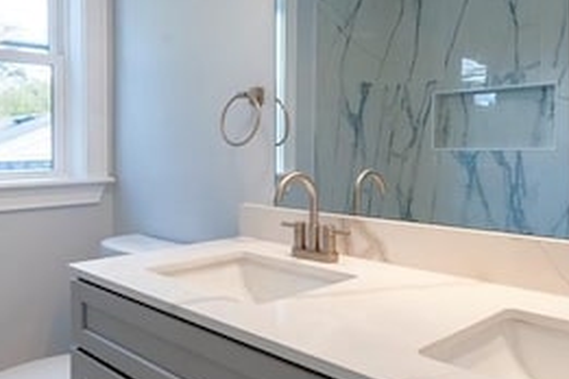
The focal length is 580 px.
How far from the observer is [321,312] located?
1025 mm

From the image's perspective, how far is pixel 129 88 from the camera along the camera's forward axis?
234 centimetres

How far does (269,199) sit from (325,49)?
48 cm

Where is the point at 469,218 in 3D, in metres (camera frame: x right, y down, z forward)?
(0.41, 0.06, 1.25)

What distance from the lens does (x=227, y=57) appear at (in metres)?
1.85

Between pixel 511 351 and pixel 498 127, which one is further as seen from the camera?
pixel 498 127

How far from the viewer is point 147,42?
2.21 m

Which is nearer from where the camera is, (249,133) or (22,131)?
(249,133)

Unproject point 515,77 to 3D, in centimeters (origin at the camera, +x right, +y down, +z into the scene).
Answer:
(48, -24, 115)

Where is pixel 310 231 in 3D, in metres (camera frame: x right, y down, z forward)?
(0.07, 0.10, 1.51)

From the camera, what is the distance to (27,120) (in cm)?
237

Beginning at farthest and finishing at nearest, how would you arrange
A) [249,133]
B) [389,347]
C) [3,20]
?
[3,20], [249,133], [389,347]

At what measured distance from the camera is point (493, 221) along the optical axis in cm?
120

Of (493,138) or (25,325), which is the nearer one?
(493,138)

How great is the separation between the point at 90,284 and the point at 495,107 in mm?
987

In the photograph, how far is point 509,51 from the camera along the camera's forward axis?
1166 millimetres

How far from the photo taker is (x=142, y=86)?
2.26 meters

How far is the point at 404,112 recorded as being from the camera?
1.40m

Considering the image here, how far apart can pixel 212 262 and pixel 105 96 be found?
1185mm

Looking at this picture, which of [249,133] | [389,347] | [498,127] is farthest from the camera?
[249,133]

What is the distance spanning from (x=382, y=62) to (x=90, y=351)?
967 mm

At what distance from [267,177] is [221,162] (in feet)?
0.76

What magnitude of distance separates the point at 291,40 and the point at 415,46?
1.40 ft
